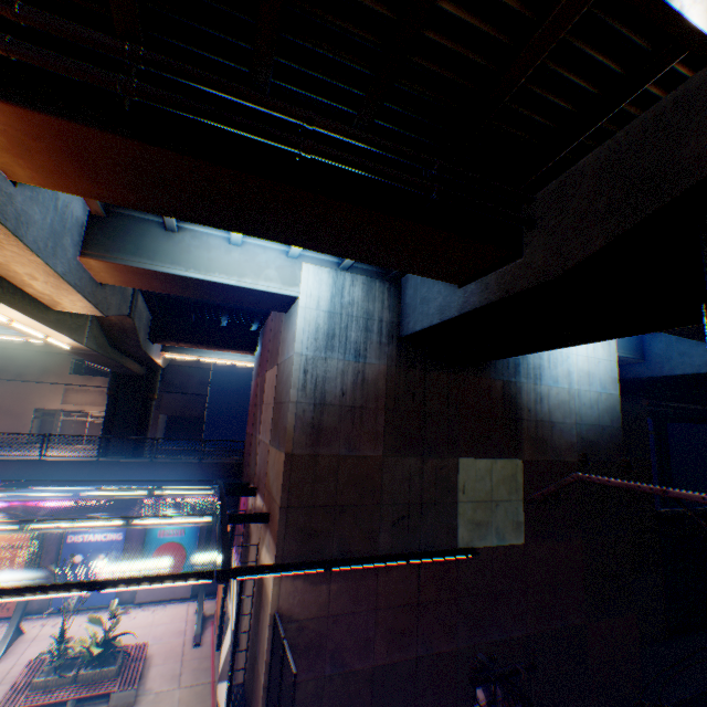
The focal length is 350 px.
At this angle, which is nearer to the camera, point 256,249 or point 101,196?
point 101,196

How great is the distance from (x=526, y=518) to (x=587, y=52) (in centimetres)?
1378

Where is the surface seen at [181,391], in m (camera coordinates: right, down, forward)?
(-18.95, 4.20, 39.00)

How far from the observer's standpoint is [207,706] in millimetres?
12297

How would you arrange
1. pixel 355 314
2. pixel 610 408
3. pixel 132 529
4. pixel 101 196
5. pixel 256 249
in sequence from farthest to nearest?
pixel 132 529, pixel 610 408, pixel 355 314, pixel 256 249, pixel 101 196

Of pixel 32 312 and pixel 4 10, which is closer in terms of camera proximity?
pixel 4 10

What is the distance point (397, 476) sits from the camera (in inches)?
459

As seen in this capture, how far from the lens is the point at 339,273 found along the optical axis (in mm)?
11961

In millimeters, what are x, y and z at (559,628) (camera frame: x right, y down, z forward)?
(7681, 10235, 13180)

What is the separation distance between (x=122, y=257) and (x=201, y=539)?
1657 centimetres

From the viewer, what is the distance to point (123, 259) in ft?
31.7

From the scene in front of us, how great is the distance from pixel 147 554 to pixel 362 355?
54.8 feet

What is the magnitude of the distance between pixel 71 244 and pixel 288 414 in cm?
701

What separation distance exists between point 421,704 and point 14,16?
17522 millimetres

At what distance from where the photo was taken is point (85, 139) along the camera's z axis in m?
5.13

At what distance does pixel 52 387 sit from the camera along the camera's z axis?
34844mm

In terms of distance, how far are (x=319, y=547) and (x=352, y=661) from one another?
3.39 meters

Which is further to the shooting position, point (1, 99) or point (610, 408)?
point (610, 408)

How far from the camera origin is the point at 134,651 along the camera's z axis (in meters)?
13.9

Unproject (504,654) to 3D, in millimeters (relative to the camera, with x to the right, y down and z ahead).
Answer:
(5185, 10352, 12156)

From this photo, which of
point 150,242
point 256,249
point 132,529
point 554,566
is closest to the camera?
point 150,242

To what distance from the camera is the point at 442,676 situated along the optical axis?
11.2 m

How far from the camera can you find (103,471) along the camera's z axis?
1852cm
